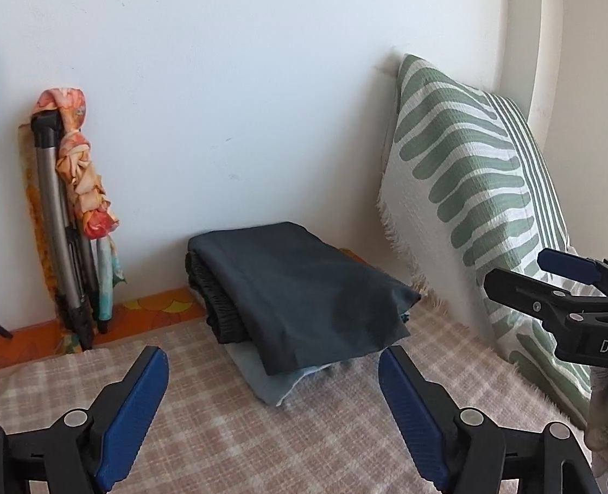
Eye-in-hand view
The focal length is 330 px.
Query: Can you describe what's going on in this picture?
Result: Dark and light blue folded clothes sit on a checked cloth between a green-and-white patterned cushion and some folded metal legs wrapped in colorful fabric, with black and blue gripper fingers in the foreground.
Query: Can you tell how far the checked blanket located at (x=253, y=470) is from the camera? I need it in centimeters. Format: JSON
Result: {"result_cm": 27.3}
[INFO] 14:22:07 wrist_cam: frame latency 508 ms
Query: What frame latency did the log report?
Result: The log reported a frame latency of 508 ms.
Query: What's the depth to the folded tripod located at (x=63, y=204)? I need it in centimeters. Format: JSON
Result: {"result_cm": 29.0}
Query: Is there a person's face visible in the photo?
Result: No, there isn't.
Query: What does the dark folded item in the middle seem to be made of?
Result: It seems to be made of woven fabric.
